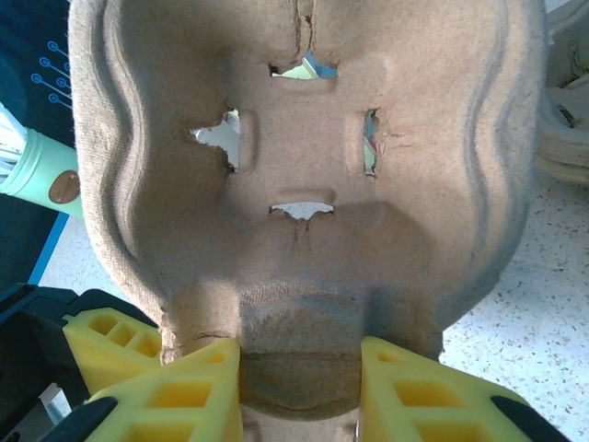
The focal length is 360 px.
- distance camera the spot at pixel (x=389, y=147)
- 0.105m
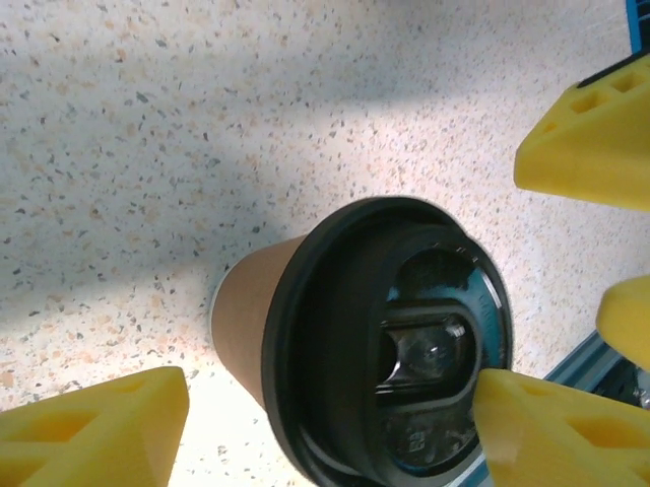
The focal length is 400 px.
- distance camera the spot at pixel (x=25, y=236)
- 0.140m
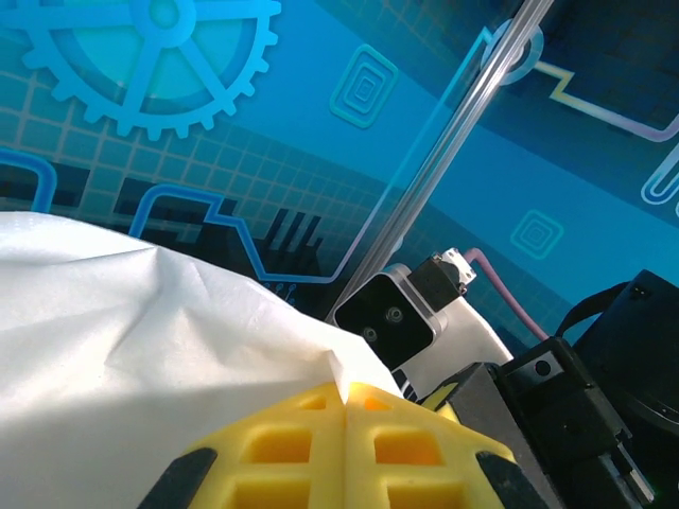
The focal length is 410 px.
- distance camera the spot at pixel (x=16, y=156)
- 0.435m
